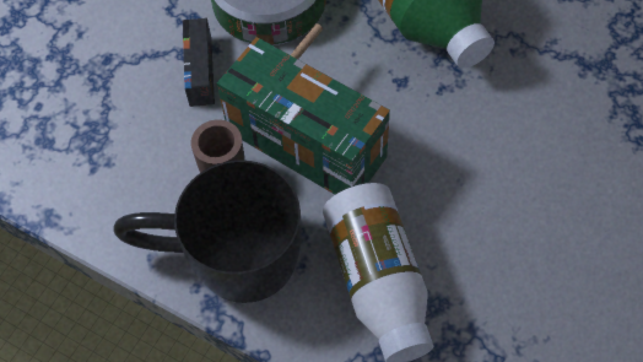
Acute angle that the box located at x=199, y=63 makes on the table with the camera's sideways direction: 85°
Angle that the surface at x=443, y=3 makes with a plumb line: 50°
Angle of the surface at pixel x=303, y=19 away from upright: 1°
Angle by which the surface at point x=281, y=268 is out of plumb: 2°
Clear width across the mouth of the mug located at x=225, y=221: 7cm
